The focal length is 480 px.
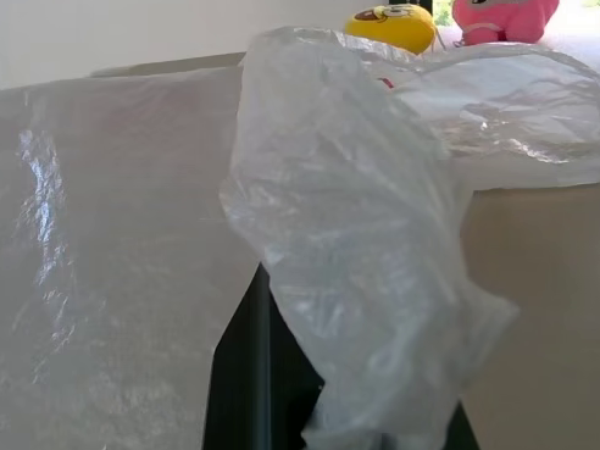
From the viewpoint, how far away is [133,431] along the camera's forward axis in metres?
0.09

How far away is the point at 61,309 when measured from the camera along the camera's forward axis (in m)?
0.11

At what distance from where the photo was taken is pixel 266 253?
0.248ft

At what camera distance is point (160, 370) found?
0.319 ft

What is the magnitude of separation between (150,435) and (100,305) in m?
0.03

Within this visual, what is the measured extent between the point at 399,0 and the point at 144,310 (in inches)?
24.06

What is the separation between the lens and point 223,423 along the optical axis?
60 millimetres

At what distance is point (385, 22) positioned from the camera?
1.482 feet

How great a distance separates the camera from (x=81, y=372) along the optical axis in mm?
100

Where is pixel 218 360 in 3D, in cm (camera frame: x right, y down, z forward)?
(-1.1, 1.9, 6.7)

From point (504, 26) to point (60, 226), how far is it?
0.46m

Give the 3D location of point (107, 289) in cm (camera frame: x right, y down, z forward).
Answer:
(-4.5, 1.5, 11.0)

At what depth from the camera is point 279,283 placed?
0.235 feet

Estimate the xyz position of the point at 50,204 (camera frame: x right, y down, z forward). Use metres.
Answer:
(-0.068, -0.006, 0.126)

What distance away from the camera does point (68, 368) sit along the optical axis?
10.1cm
